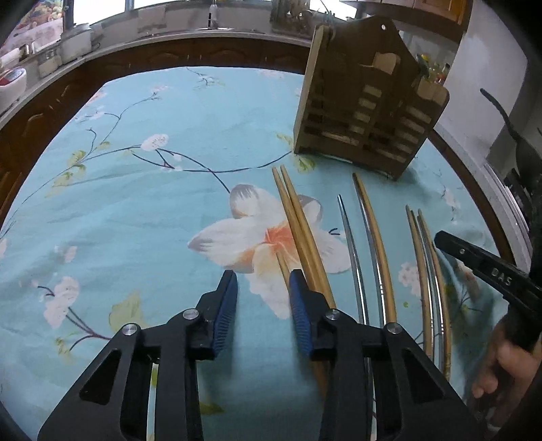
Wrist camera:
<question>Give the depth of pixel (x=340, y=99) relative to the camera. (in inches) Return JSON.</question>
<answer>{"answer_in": 6.2}</answer>
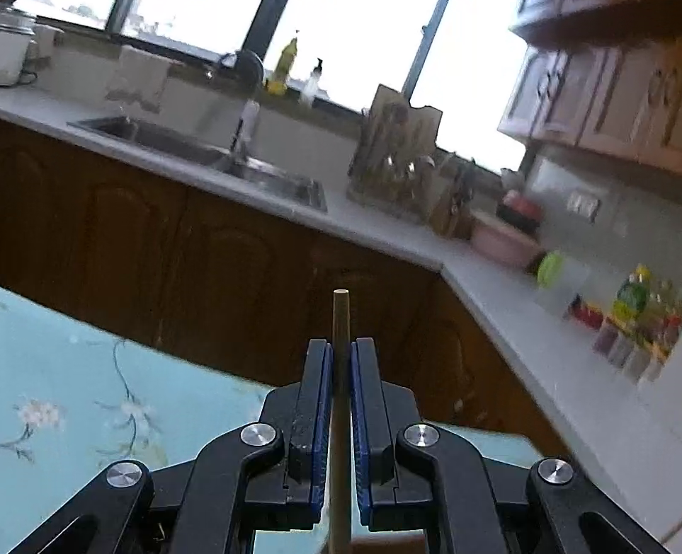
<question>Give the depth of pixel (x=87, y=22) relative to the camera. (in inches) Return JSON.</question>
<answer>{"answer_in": 56.0}</answer>
